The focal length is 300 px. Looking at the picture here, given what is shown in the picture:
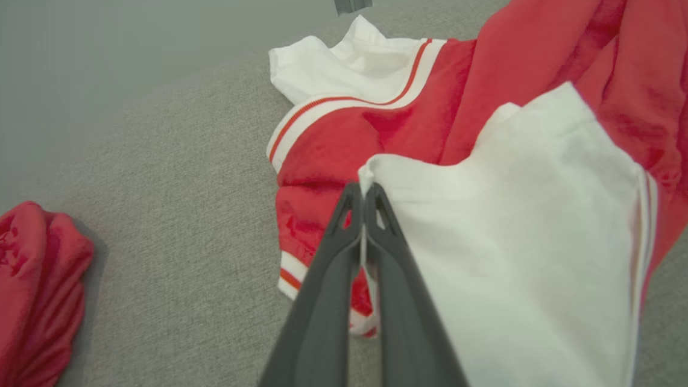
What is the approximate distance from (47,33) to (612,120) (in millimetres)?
770

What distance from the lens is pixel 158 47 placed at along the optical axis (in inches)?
21.82

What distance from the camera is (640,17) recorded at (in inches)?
5.70

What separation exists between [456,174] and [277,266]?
10.3 cm

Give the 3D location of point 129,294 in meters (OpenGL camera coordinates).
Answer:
(-0.124, -0.059, -0.174)

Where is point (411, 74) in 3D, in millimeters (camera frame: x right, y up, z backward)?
(45, 79, -189)

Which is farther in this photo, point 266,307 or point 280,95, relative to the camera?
point 280,95

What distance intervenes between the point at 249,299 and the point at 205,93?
21.8 cm

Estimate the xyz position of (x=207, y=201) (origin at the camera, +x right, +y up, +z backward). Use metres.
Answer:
(-0.090, -0.005, -0.197)

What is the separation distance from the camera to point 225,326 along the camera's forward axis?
15.1 centimetres

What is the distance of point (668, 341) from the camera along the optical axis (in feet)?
0.356

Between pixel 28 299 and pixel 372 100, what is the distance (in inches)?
8.29

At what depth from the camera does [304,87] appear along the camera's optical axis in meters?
0.205

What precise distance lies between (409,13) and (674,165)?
0.247m

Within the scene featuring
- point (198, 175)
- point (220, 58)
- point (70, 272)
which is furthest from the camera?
point (220, 58)

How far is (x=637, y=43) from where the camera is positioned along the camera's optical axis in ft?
0.457

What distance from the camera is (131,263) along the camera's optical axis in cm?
18.6

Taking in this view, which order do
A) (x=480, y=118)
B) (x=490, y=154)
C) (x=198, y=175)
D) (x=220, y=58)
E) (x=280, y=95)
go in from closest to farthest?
1. (x=490, y=154)
2. (x=480, y=118)
3. (x=198, y=175)
4. (x=280, y=95)
5. (x=220, y=58)

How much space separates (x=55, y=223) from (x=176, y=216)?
0.075 meters

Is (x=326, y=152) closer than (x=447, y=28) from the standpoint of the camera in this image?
Yes

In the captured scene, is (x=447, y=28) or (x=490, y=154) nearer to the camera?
(x=490, y=154)

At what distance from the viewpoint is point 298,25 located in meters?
0.595

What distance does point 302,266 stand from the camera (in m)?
0.142
